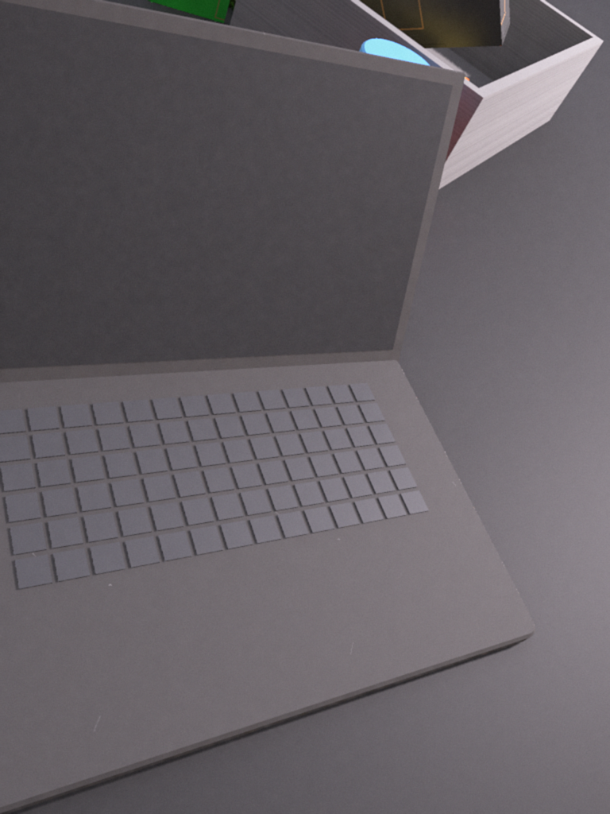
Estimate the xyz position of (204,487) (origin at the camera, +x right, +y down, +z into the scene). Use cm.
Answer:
(-6.2, 4.9, 42.6)

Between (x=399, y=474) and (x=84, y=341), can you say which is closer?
(x=84, y=341)

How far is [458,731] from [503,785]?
0.036 meters

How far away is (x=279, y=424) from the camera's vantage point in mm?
477

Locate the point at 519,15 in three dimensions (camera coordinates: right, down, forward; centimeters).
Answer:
(29.7, -54.3, 96.5)

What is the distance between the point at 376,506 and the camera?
46.4 cm

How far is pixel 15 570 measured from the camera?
35.7 centimetres

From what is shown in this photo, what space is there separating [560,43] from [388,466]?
768mm

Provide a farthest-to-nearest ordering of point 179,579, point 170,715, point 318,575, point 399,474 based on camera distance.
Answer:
point 399,474, point 318,575, point 179,579, point 170,715

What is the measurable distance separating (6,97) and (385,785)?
40.9 cm

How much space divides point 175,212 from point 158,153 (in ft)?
0.116

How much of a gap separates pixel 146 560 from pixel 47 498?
2.56 inches

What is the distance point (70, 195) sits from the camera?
389mm

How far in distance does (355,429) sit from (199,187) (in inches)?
7.70

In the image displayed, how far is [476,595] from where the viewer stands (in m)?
0.451

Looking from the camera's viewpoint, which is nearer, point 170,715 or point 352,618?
point 170,715

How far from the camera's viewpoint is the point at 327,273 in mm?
492

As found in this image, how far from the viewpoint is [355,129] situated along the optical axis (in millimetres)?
452

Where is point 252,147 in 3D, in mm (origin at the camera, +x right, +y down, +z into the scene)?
(-32, -159, 426)

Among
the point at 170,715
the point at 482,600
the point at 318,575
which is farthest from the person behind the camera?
the point at 482,600

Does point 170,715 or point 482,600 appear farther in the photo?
point 482,600

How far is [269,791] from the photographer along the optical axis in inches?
13.74

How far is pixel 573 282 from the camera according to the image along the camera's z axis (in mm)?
761
